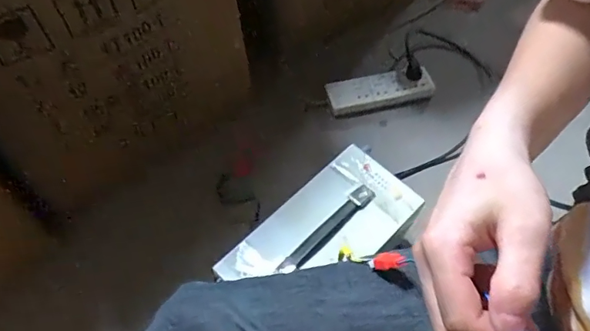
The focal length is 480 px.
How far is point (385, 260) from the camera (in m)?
0.39
